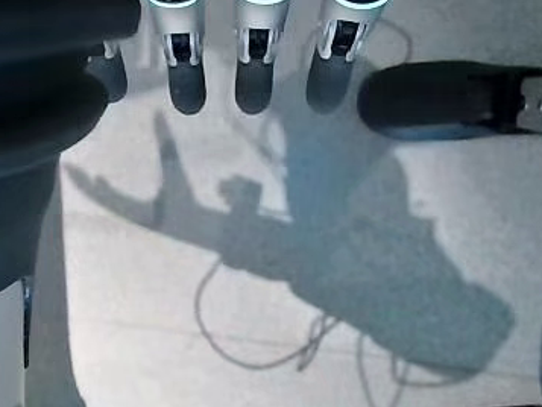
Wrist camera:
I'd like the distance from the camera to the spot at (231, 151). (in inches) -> Approximately 20.0 inches
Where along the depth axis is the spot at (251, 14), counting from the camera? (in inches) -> Approximately 6.6 inches
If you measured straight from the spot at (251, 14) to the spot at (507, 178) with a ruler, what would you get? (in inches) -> Approximately 15.8 inches
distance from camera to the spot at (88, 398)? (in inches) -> Approximately 22.2 inches
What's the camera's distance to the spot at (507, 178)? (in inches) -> Approximately 19.5 inches
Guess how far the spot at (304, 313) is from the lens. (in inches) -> Approximately 20.7 inches
